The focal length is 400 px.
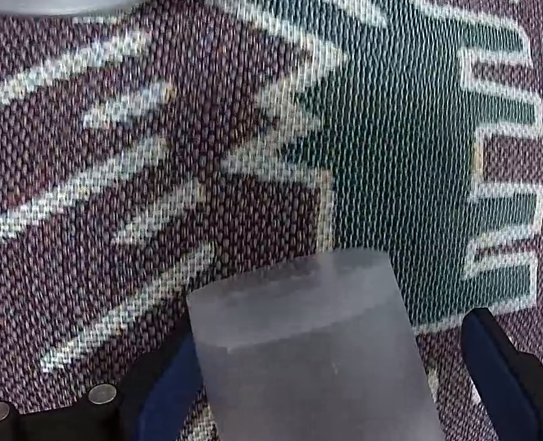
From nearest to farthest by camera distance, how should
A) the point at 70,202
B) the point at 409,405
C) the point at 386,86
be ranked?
1. the point at 409,405
2. the point at 70,202
3. the point at 386,86

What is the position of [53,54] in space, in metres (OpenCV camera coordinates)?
(-0.070, -0.050, 0.104)

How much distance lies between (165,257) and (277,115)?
5.6 centimetres

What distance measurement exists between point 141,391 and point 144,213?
2.21 inches

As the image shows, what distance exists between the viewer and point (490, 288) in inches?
6.00

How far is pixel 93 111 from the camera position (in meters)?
0.110

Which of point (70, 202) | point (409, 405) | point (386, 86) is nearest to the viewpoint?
point (409, 405)

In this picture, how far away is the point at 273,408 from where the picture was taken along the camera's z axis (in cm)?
8.6

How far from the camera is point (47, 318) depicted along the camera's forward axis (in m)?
0.111

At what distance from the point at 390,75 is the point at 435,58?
0.023 meters

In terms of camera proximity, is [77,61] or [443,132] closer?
[77,61]

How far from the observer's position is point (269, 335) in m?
0.090

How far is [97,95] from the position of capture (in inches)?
4.31

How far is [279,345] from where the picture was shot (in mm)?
89

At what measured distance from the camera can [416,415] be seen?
8.8cm

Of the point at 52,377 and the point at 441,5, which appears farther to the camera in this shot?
the point at 441,5

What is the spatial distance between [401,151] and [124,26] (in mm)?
104

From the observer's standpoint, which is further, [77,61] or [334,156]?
[334,156]

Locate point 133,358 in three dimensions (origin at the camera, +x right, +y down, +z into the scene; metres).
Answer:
(-0.046, 0.044, 0.119)

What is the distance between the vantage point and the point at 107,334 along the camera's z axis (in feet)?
0.383

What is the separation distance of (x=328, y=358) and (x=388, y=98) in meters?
0.092

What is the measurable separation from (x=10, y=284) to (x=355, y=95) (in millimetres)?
131

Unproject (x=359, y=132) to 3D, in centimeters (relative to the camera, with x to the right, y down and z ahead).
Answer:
(2.9, -3.0, 13.1)
